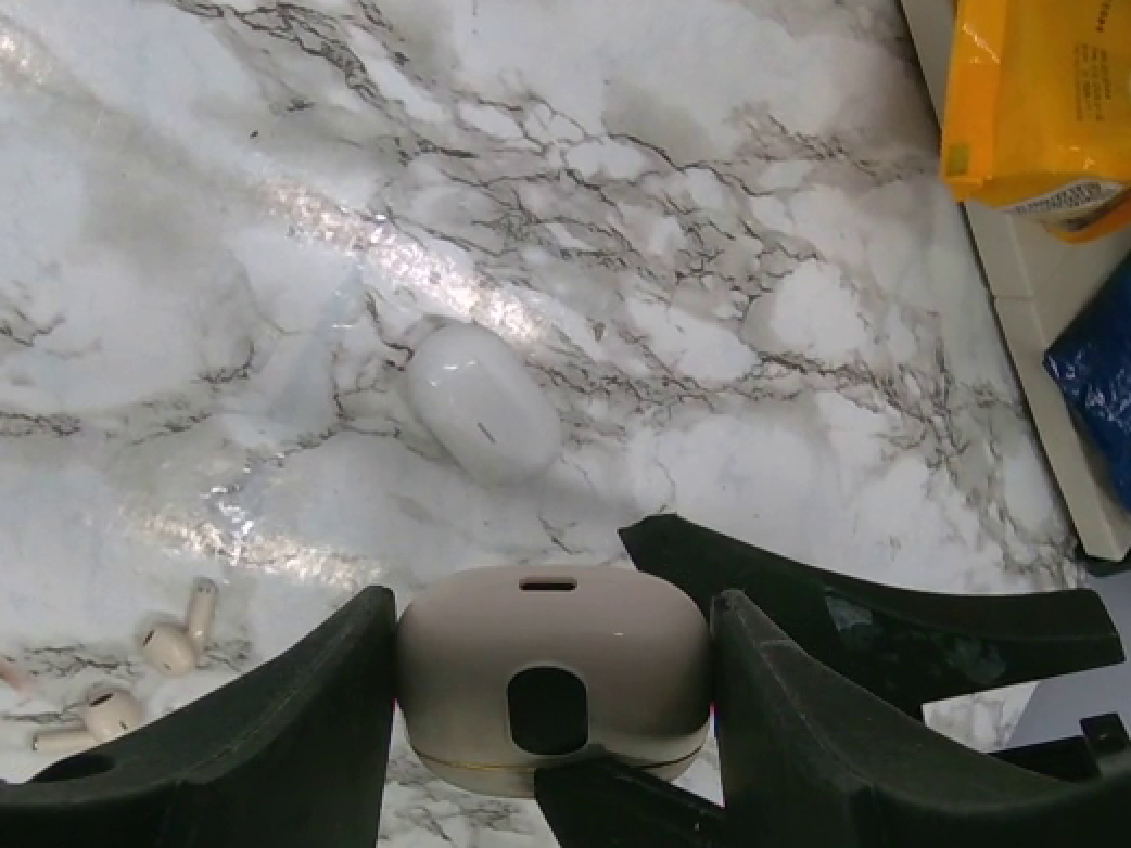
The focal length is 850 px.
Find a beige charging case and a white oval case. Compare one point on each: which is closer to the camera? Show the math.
Beige charging case: pixel (552, 677), depth ≈ 13.1 cm
White oval case: pixel (480, 400), depth ≈ 29.1 cm
Compare the depths: 13.1 < 29.1
Answer: beige charging case
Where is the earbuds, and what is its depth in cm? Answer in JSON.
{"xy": [172, 638], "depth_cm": 28.2}
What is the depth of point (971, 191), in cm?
33.6
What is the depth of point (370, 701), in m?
0.121
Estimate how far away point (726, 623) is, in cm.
12.8
